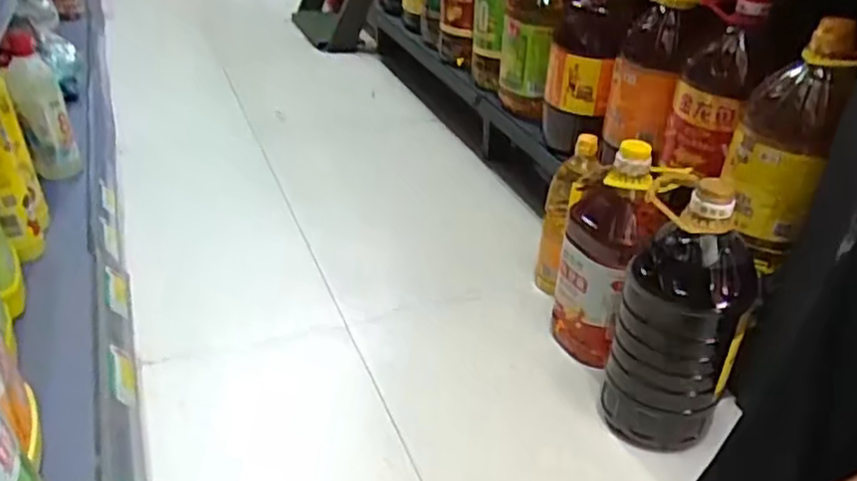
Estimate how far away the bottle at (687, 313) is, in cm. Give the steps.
Opposite edges: (719, 177), (644, 448)
Physical size ≈ 34.6 cm
Size in the image = √((719 − 644)² + (448 − 177)²) = 281 px
Focal length ≈ 690 px
Distance = focal length × physical size / size in the image = 690 × 34.6 / 281 = 85.0 cm
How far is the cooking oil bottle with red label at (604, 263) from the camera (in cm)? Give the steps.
Opposite edges: (648, 143), (560, 347)
Physical size ≈ 31.8 cm
Size in the image = √((648 − 560)² + (347 − 143)²) = 222 px
Distance = focal length × physical size / size in the image = 690 × 31.8 / 222 = 98.8 cm
